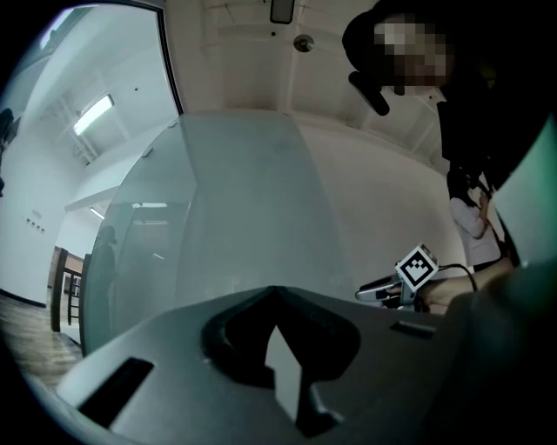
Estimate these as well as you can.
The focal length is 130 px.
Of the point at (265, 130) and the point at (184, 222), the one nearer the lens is the point at (184, 222).
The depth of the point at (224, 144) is 55.1 cm.
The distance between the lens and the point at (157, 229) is 32.2 cm.
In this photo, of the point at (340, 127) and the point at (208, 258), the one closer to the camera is the point at (208, 258).
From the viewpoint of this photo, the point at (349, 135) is 183.4 cm away.
